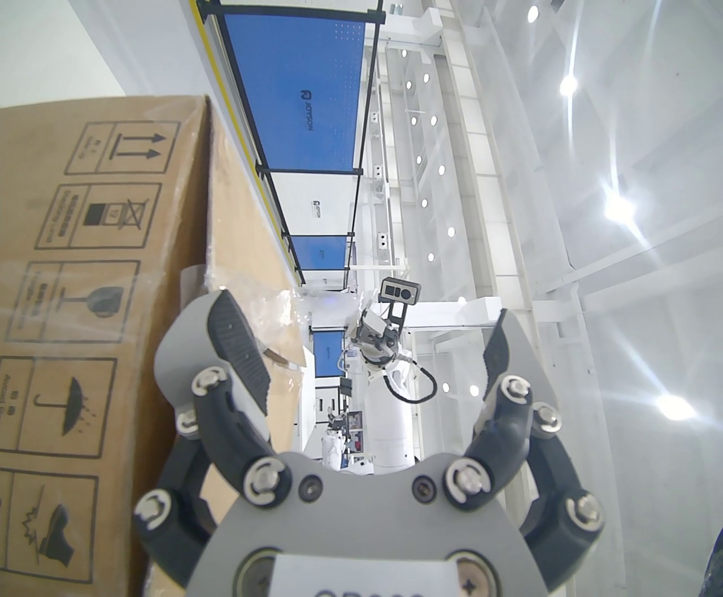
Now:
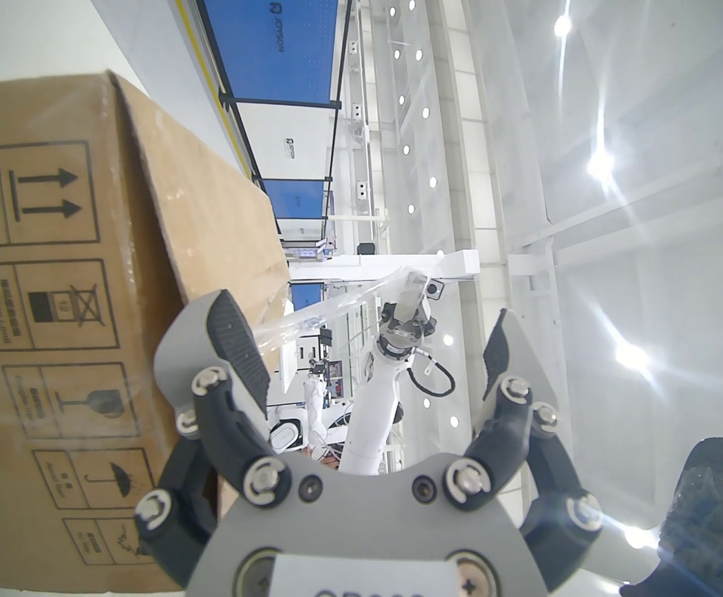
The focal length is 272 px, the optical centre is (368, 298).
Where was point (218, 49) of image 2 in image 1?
[256, 130]
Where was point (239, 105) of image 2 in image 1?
[273, 174]
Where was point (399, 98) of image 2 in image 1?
[416, 158]
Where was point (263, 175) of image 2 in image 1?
[291, 232]
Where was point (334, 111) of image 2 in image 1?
[357, 176]
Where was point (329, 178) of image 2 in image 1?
[351, 234]
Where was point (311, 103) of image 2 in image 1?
[336, 171]
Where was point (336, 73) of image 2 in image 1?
[359, 140]
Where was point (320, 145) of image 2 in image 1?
[344, 204]
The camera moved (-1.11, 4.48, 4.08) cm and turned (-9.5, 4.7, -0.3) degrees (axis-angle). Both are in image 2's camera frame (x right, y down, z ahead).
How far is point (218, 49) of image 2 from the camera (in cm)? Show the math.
Same point in image 1: (256, 130)
Lens distortion: too large to triangulate
Depth by eye ≈ 199.9 cm
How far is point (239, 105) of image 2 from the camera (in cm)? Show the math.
Same point in image 1: (273, 174)
Lens distortion: too large to triangulate
Depth by eye ≈ 254.8 cm
